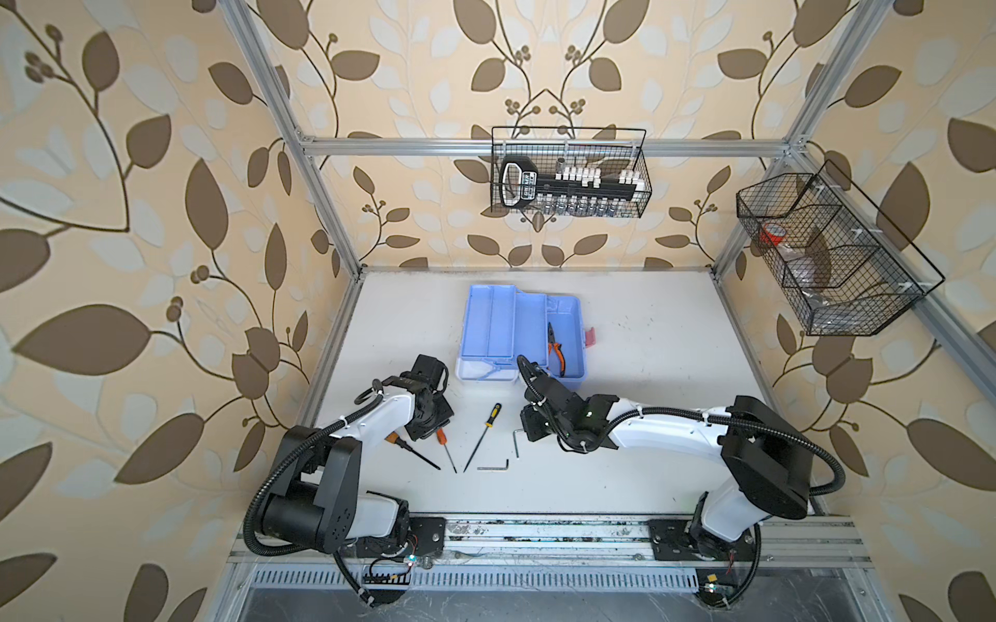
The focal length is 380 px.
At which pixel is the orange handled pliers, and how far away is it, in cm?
(552, 345), 103.2 cm
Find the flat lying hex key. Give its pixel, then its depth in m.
(506, 468), 0.842 m
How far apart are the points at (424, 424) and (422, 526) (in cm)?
21.0
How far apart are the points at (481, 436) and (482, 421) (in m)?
0.04
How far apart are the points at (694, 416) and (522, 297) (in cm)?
61.1
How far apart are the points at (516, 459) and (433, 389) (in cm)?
26.1
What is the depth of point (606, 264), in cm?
125.8
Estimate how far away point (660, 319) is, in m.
1.11
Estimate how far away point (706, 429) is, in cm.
49.4
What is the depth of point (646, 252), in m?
1.22
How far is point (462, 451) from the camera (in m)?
0.87
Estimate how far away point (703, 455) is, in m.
0.50
